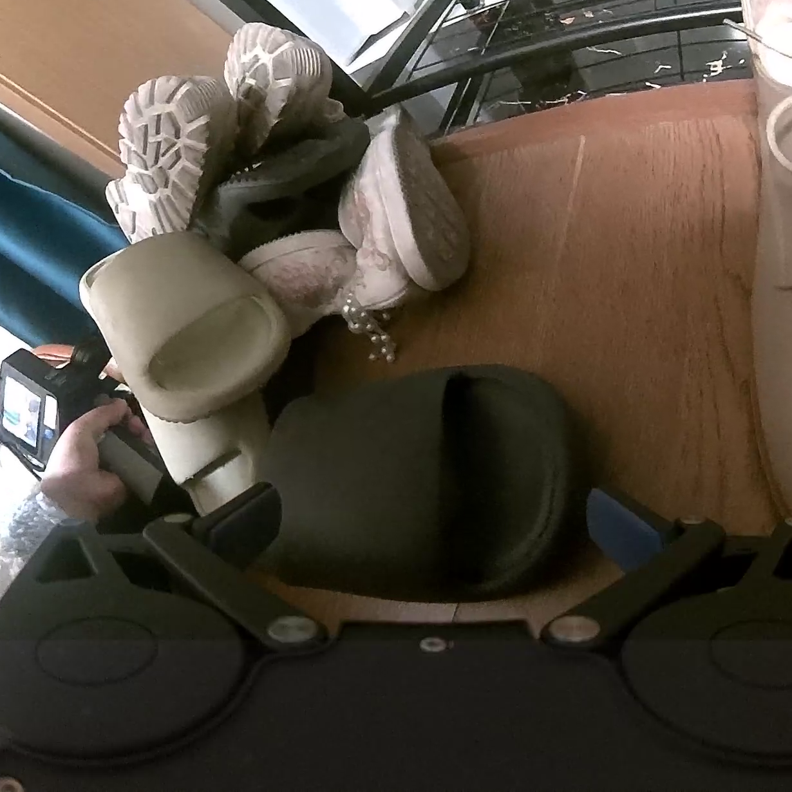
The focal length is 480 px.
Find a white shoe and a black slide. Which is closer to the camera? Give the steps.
White shoe: at (176, 125), depth ≈ 23.3 cm
Black slide: at (431, 485), depth ≈ 18.8 cm
Compare the depths: 18.8 < 23.3
Closer: black slide
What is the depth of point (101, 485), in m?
0.299
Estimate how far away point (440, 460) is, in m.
0.193
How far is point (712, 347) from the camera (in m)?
0.186
